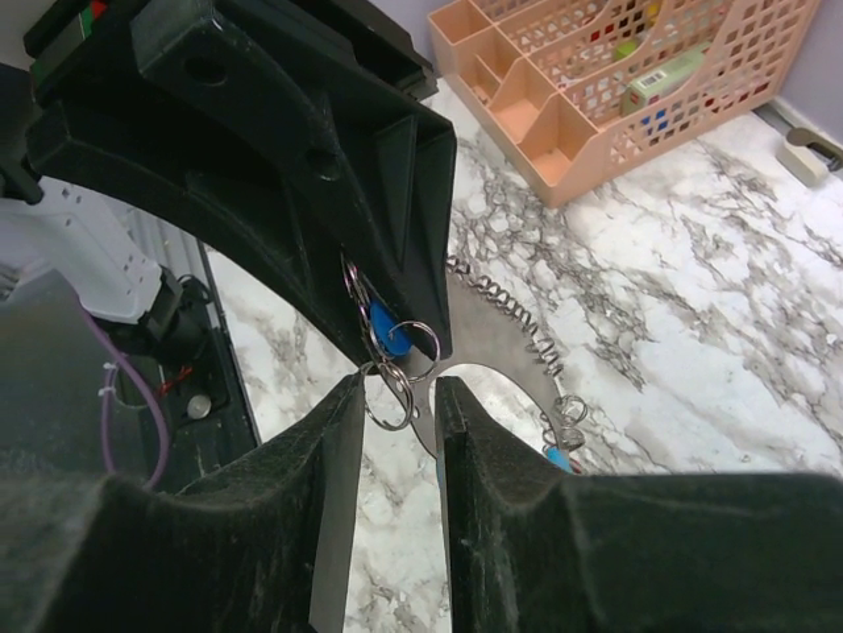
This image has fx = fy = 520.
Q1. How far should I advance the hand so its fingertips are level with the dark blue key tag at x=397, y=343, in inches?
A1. 0.7 in

